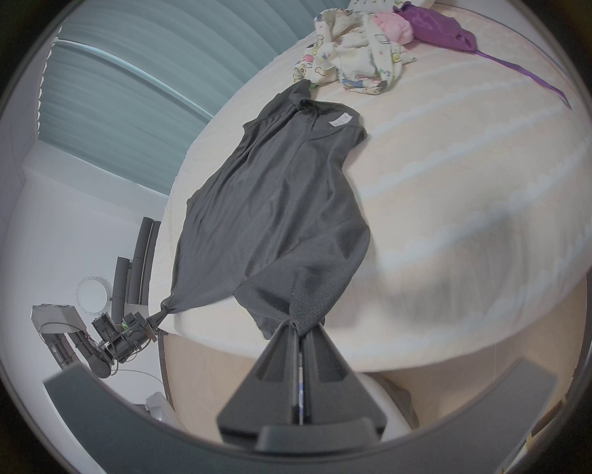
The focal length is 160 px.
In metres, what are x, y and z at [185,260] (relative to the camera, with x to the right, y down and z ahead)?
(-0.305, 0.064, 0.388)

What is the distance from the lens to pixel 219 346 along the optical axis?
24.7 centimetres

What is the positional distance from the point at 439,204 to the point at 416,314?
0.098 meters

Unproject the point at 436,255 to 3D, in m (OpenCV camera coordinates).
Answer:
(0.117, 0.015, 0.106)

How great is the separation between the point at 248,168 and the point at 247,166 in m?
0.012

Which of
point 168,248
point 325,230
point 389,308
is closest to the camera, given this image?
point 389,308

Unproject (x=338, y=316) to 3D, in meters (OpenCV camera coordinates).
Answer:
(0.041, 0.076, 0.144)

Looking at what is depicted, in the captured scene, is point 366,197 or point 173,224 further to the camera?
point 173,224

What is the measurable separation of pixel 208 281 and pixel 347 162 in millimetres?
313

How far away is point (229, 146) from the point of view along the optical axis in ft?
1.481

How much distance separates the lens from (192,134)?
4.418 feet

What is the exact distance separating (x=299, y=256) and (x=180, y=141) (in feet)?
6.838

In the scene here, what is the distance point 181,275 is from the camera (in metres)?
0.383

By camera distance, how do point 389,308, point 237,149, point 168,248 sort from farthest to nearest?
point 168,248 > point 237,149 > point 389,308

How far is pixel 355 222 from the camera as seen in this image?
14.7 cm

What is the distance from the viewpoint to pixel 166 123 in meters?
1.133

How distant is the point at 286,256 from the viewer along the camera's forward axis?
17.2cm

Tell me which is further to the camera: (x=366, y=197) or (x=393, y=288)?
(x=366, y=197)

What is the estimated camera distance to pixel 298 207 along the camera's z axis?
0.187 m

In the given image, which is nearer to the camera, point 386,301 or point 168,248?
point 386,301

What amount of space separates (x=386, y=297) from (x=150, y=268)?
2549 millimetres

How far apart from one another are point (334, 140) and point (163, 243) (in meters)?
0.923

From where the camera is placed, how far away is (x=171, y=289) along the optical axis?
1.326ft
